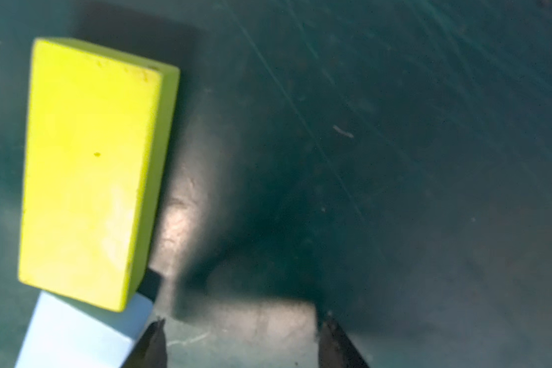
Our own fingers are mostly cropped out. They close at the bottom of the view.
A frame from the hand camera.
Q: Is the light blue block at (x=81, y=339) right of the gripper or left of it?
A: Left, no doubt.
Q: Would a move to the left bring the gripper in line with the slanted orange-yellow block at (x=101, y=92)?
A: Yes.
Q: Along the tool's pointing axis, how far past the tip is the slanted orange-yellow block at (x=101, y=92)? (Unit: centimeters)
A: That'd be 0.8 cm.
